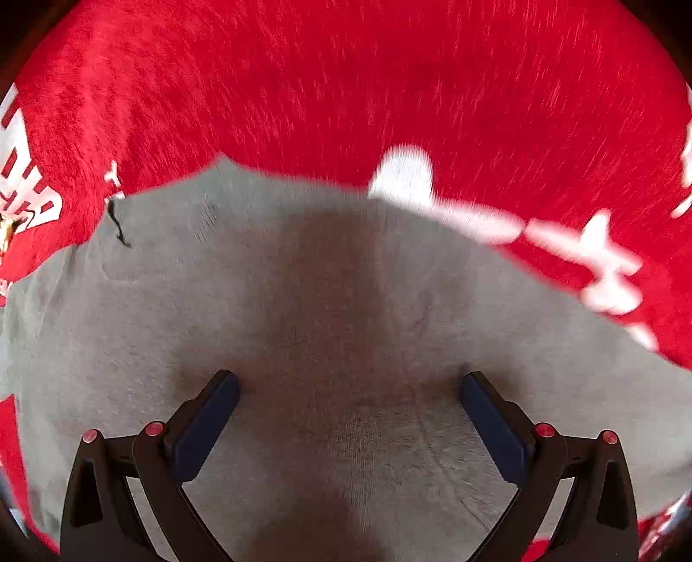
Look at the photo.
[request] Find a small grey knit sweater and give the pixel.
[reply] (337, 329)
